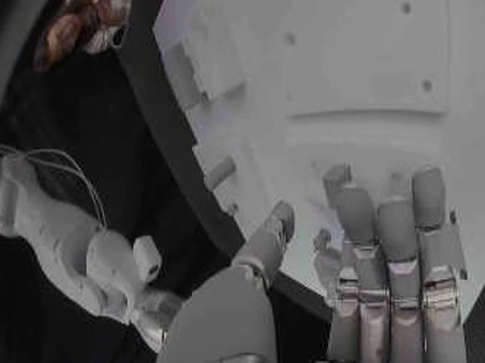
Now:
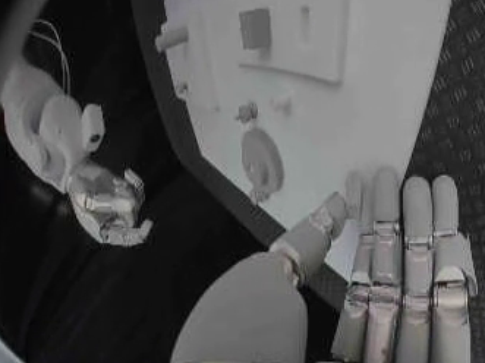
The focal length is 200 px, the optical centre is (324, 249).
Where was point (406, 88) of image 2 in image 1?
out of view
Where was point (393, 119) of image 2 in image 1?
[475, 253]
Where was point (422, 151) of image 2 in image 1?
out of view
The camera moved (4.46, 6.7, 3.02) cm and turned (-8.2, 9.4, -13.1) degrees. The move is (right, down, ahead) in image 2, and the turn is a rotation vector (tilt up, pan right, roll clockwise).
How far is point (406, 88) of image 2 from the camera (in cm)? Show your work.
Match in image 1: out of view, so can't triangulate
Depth by eye ≈ 8.8 cm
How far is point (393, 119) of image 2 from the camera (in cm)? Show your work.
Match in image 1: (475, 253)
Lens distortion: too large to triangulate
Depth by eye ≈ 10.2 cm
